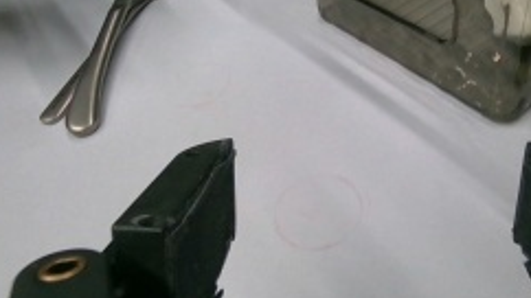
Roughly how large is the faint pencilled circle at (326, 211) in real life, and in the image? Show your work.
Physical size ≈ 4.0 cm
Opposite edges: (275, 222), (363, 204)
Apparent size = √((363 − 275)² + (222 − 204)²) = 90 px
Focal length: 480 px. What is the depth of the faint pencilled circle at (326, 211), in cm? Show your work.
Depth = focal length × physical size ÷ apparent size = 480 × 4.0 ÷ 90 = 21.3 cm
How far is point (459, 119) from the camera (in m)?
0.236
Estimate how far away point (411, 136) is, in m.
0.233
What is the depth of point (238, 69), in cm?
29.0
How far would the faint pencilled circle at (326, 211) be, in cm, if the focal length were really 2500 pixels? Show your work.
Depth = focal length × physical size ÷ apparent size = 2500 × 4.0 ÷ 90 = 111.1 cm
